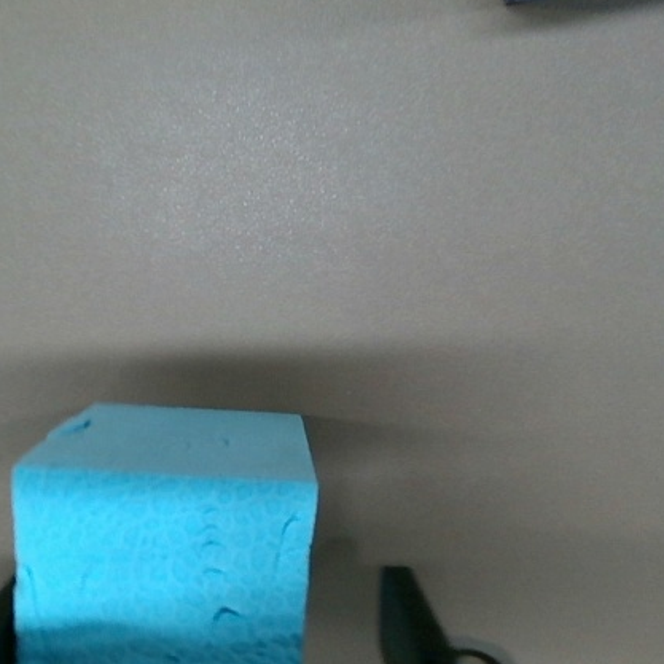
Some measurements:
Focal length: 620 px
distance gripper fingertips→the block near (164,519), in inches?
2.2 in
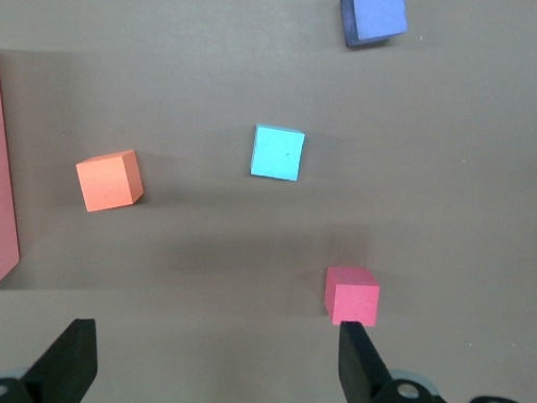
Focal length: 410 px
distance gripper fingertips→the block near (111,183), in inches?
15.1 in
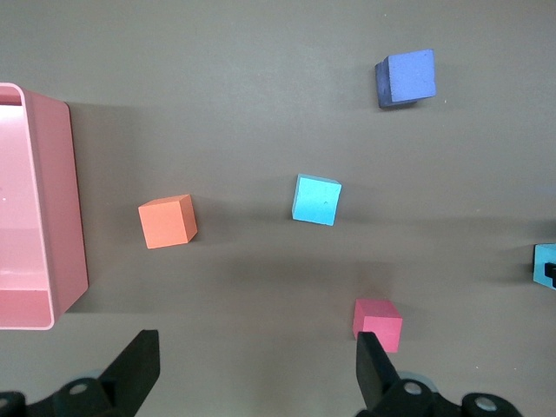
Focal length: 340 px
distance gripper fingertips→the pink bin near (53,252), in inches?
16.3 in
